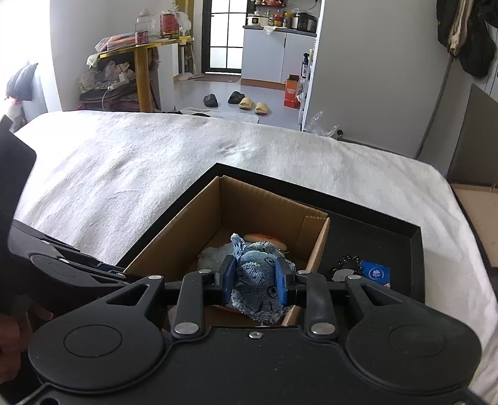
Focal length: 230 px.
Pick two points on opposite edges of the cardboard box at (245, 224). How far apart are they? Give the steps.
Actual size ≈ 17.5 cm
Edges: (160, 231), (329, 219)
Size in pixels = √((329 − 160)² + (231 − 219)²) = 169 px
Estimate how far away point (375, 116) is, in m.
1.278
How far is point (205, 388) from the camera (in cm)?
3.6
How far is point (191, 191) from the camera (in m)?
0.365
